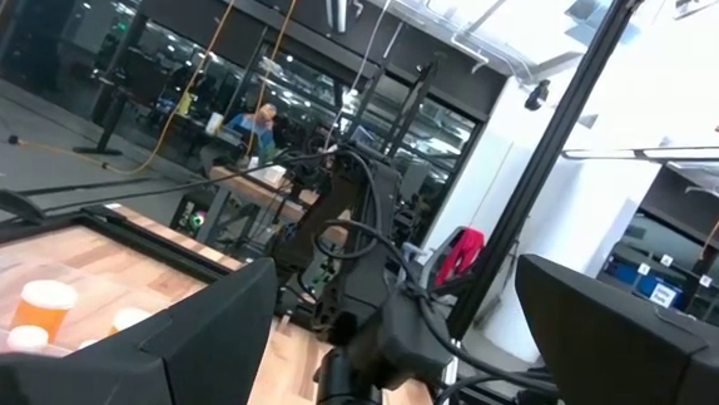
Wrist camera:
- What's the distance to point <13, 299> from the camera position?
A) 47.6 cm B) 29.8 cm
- A) 47.6 cm
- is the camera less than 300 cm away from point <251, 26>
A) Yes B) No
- B) No
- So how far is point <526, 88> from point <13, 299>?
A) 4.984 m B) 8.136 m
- A) 4.984 m
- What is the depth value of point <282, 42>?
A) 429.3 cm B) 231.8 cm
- A) 429.3 cm
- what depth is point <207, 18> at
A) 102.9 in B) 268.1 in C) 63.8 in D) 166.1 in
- D) 166.1 in
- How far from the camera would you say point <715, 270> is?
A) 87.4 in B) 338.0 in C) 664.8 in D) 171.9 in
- D) 171.9 in
